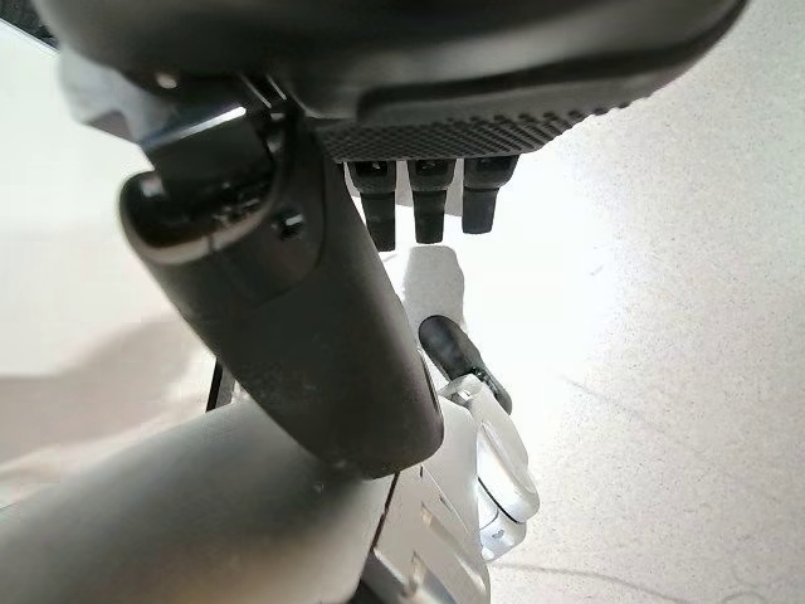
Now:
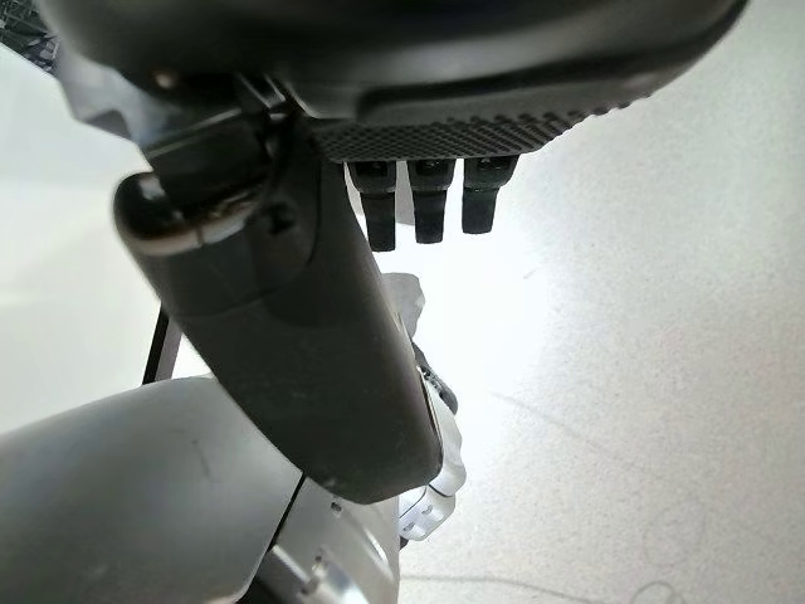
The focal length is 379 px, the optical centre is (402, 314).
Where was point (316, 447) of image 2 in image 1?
on the gripper
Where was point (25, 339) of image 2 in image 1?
[111, 343]
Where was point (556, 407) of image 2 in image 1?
[621, 412]
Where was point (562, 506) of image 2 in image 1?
[623, 513]
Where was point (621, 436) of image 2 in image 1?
[694, 446]
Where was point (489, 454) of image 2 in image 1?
[546, 457]
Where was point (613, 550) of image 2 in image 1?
[675, 561]
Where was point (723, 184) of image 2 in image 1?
out of view
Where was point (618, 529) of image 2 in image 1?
[682, 540]
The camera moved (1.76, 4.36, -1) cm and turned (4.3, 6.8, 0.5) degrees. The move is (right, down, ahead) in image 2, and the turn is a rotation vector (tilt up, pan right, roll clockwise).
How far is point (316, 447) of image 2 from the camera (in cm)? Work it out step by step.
Same point in image 1: it moves with the camera, so can't triangulate
Depth by eye ≈ 7.5 cm
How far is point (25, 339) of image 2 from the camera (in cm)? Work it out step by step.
Same point in image 1: (111, 343)
Lens distortion: small
Corrected for the turn = (111, 343) rotated by (-4.3, -6.8, -0.5) degrees = (29, 380)
Disparity in y = 380 − 339 = 41 px
Pixels from centre = 380 − 314 = 66 px
Depth = (focal length × move down − pixels from centre × move ahead) ÷ disparity = (379 × 4.36 − 66 × (-1)) ÷ 41 = (1652.44 − (-66)) ÷ 41 = 1718.44 ÷ 41 = 41.9 cm
